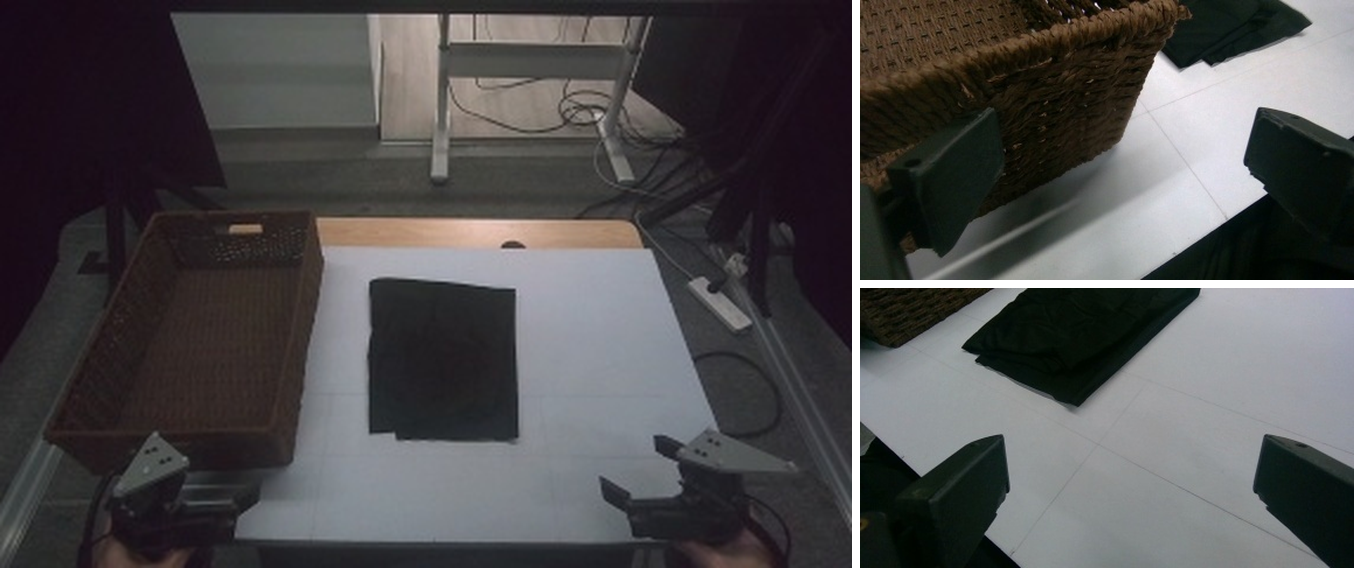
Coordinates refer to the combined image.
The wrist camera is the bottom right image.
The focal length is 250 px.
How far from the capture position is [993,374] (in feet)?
0.99

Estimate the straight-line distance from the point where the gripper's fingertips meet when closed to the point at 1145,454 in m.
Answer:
0.11

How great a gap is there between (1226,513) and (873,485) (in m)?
0.30

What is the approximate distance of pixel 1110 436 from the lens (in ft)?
0.76

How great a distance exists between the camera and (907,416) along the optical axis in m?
0.27

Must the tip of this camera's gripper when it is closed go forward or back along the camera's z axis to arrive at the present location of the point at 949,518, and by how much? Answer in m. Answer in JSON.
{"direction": "back", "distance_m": 0.053}

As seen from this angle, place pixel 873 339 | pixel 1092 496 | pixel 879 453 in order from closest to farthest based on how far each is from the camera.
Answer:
pixel 1092 496 → pixel 879 453 → pixel 873 339

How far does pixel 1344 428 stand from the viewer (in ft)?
0.70

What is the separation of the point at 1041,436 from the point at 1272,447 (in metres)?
0.19

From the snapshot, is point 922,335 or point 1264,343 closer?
point 1264,343

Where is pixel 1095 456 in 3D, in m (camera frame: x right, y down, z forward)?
(-0.010, 0.025, 0.220)

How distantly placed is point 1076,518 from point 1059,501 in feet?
0.06

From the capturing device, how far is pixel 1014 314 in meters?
0.36

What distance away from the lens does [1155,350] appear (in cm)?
30.0

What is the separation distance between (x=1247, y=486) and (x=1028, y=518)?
168 mm

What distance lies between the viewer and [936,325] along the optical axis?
1.263 ft

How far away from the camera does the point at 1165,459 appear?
21.1 cm

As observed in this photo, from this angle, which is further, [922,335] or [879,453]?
[922,335]

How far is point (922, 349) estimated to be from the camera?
1.150 ft

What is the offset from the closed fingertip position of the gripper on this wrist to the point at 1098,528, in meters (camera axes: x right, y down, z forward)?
(-0.015, 0.067, 0.071)

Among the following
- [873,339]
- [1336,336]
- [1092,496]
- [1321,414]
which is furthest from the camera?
[873,339]

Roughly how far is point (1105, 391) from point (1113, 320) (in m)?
0.10

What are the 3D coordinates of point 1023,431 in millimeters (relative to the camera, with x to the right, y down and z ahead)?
(-80, 3, 245)

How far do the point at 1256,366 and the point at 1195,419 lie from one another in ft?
0.34

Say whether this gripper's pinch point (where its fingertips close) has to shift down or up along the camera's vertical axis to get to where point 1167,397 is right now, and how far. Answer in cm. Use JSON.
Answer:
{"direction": "up", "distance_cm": 3.7}

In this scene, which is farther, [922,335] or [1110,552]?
[922,335]

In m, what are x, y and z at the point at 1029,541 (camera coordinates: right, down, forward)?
(-0.056, 0.082, 0.182)
